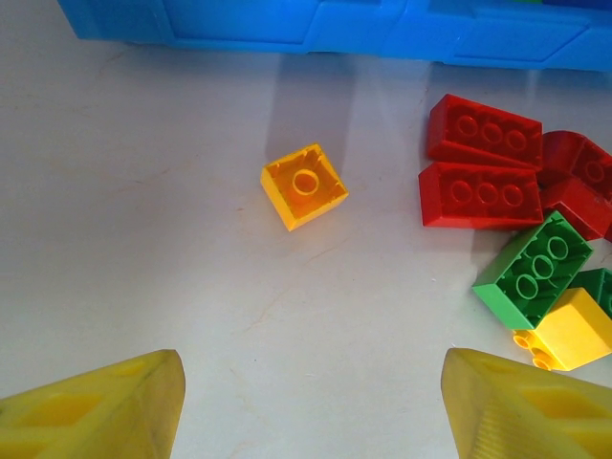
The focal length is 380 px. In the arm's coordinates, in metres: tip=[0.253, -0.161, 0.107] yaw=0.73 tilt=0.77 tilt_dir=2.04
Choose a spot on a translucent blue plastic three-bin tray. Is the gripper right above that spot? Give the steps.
Translucent blue plastic three-bin tray: at (466, 32)
Going straight down, the gripper lands at: (267, 356)
Gap right in the picture ~ 0.095 m
Gap up in the picture ~ 0.160 m
Picture right, in the arm's axes = (cos(yaw), sin(yaw)) = (cos(0.73), sin(0.73)) = (0.745, 0.667)
Picture up, in the arm's axes = (-sin(yaw), cos(yaw)) = (-0.667, 0.745)
Move = gap right * picture right + gap up * picture up = 0.095 * (0.745, 0.667) + 0.160 * (-0.667, 0.745) = (-0.036, 0.183) m
Target = tip + move = (0.253, -0.161) + (-0.036, 0.183) = (0.217, 0.022) m
Length of the move = sqrt((-0.036)**2 + 0.183**2) = 0.187 m
Lined up (within 0.02 m)? 0.187 >= 0.02, so no
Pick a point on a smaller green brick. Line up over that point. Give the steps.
Smaller green brick: at (596, 281)
Going straight down, the gripper lands at: (267, 356)
Gap right in the picture ~ 0.174 m
Gap up in the picture ~ 0.035 m
Picture right, in the arm's axes = (cos(yaw), sin(yaw)) = (cos(0.73), sin(0.73)) = (0.745, 0.667)
Picture up, in the arm's axes = (-sin(yaw), cos(yaw)) = (-0.667, 0.745)
Move = gap right * picture right + gap up * picture up = 0.174 * (0.745, 0.667) + 0.035 * (-0.667, 0.745) = (0.106, 0.142) m
Target = tip + move = (0.253, -0.161) + (0.106, 0.142) = (0.359, -0.019) m
Length of the move = sqrt(0.106**2 + 0.142**2) = 0.177 m
Lined up to begin with (within 0.02 m)? 0.177 >= 0.02, so no
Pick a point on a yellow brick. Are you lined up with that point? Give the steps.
Yellow brick: at (302, 185)
Going straight down, the gripper lands at: (267, 356)
Gap right in the picture ~ 0.013 m
Gap up in the picture ~ 0.079 m
Picture right, in the arm's axes = (cos(yaw), sin(yaw)) = (cos(0.73), sin(0.73)) = (0.745, 0.667)
Picture up, in the arm's axes = (-sin(yaw), cos(yaw)) = (-0.667, 0.745)
Move = gap right * picture right + gap up * picture up = 0.013 * (0.745, 0.667) + 0.079 * (-0.667, 0.745) = (-0.043, 0.068) m
Target = tip + move = (0.253, -0.161) + (-0.043, 0.068) = (0.210, -0.093) m
Length of the move = sqrt((-0.043)**2 + 0.068**2) = 0.080 m
Lined up (within 0.02 m)? 0.080 >= 0.02, so no
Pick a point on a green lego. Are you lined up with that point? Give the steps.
Green lego: at (538, 263)
Going straight down, the gripper lands at: (267, 356)
Gap right in the picture ~ 0.145 m
Gap up in the picture ~ 0.046 m
Picture right, in the arm's axes = (cos(yaw), sin(yaw)) = (cos(0.73), sin(0.73)) = (0.745, 0.667)
Picture up, in the arm's axes = (-sin(yaw), cos(yaw)) = (-0.667, 0.745)
Move = gap right * picture right + gap up * picture up = 0.145 * (0.745, 0.667) + 0.046 * (-0.667, 0.745) = (0.077, 0.131) m
Target = tip + move = (0.253, -0.161) + (0.077, 0.131) = (0.330, -0.030) m
Length of the move = sqrt(0.077**2 + 0.131**2) = 0.152 m
Lined up (within 0.02 m)? 0.152 >= 0.02, so no
